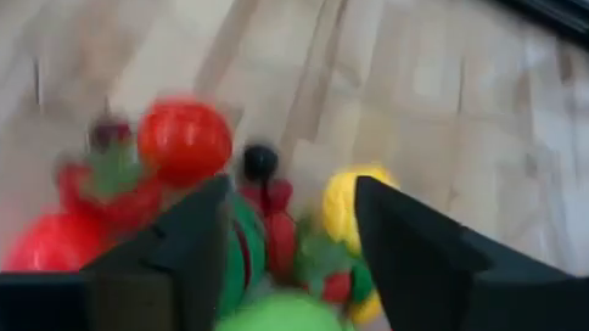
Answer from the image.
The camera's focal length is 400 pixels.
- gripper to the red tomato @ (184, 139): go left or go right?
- Left, as far as I can tell.
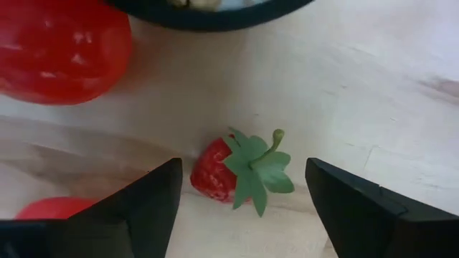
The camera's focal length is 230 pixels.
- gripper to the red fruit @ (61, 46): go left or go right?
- Left, as far as I can tell.
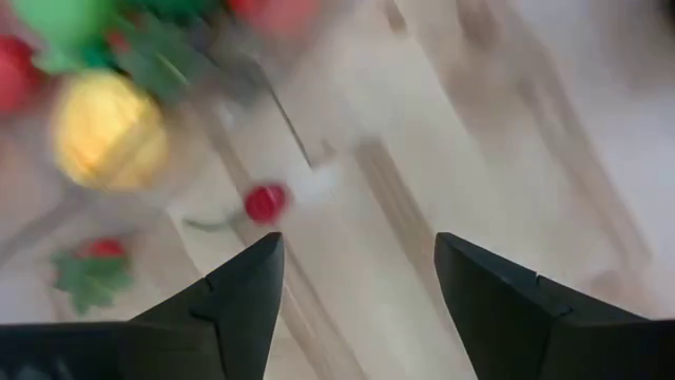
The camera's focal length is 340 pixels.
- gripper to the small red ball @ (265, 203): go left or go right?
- Left, as far as I can tell.
